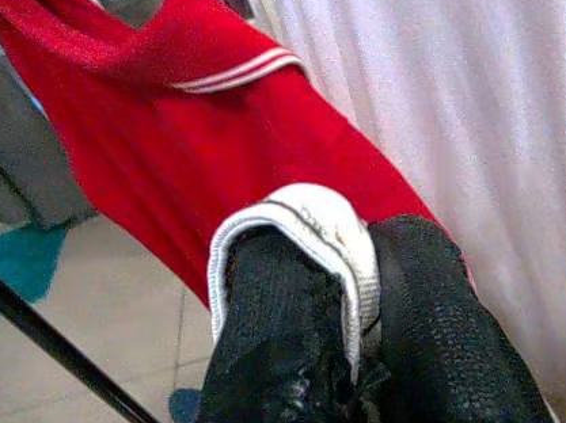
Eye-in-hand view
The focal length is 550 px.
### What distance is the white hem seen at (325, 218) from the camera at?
75 mm

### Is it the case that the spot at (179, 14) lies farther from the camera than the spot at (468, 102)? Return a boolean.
false

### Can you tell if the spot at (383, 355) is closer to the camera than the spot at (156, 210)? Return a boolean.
true

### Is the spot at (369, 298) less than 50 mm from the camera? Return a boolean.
false

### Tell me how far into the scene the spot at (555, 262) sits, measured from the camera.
477 mm

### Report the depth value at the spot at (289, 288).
67 mm

